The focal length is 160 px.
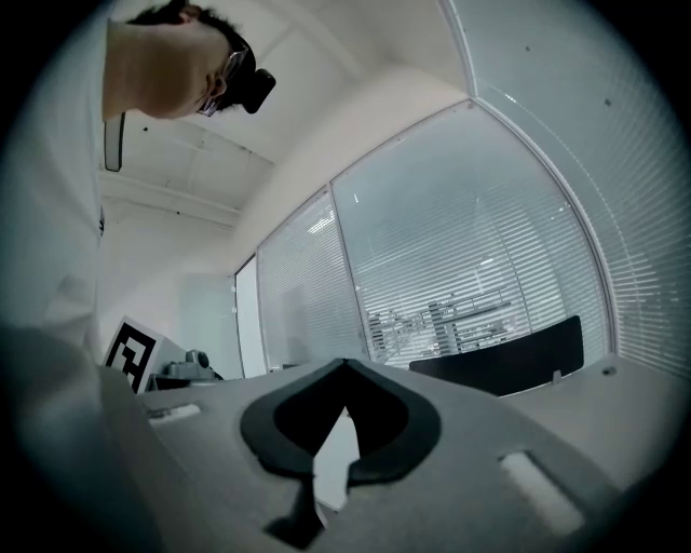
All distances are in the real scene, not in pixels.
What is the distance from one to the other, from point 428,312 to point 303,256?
3.155ft

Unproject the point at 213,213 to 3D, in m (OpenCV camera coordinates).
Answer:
(-2.227, -1.042, 2.159)

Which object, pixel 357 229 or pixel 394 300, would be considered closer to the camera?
pixel 394 300

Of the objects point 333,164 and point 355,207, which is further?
point 333,164

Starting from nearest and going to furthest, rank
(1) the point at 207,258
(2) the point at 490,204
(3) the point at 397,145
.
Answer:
1. (2) the point at 490,204
2. (3) the point at 397,145
3. (1) the point at 207,258

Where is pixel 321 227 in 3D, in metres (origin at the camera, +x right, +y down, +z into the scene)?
(-0.197, -0.365, 1.185)

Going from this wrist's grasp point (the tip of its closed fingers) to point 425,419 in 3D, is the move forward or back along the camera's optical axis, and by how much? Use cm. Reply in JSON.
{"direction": "back", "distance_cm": 6.3}

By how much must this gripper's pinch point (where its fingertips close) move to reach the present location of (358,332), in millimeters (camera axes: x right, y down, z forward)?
(72, 266, 791)

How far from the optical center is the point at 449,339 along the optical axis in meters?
0.63

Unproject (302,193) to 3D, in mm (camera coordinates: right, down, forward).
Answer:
(-407, -750, 1368)

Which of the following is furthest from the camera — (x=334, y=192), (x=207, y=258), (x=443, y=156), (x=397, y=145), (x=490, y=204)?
(x=207, y=258)

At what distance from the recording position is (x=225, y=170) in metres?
1.74

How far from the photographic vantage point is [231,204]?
2215mm

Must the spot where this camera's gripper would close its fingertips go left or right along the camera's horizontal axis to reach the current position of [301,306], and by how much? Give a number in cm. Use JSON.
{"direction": "left", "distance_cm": 34.1}

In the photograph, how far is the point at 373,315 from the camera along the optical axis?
0.87 meters

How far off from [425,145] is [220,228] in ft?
9.95

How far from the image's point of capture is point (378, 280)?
872mm

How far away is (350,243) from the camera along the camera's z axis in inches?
39.63

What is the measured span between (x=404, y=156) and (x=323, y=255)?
0.84m

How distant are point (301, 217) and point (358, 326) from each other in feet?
3.34

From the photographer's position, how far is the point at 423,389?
0.202 feet

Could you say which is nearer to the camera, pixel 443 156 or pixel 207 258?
pixel 443 156

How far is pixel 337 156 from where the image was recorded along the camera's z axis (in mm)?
1177

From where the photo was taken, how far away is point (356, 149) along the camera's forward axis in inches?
41.99

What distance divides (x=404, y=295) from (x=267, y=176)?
2350mm

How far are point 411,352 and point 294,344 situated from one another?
90.4 centimetres

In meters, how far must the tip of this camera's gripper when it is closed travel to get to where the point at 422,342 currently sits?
0.74
